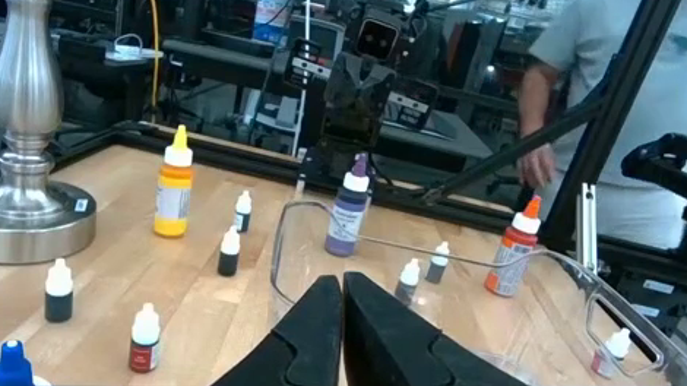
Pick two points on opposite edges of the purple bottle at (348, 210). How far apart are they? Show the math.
Real size ≈ 12.1 cm
Opposite edges: (337, 254), (364, 154)
Size in the image = sqrt((364 - 337)^2 + (254 - 154)^2) = 104 px
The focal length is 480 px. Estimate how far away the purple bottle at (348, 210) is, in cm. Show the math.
Distance = focal length * real size / size in the image = 480 * 12.1 / 104 = 55.8 cm
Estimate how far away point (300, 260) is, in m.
0.532
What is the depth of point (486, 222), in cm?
78.0
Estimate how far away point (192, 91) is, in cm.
127.6
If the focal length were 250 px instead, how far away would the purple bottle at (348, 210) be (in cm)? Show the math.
Distance = focal length * real size / size in the image = 250 * 12.1 / 104 = 29.1 cm
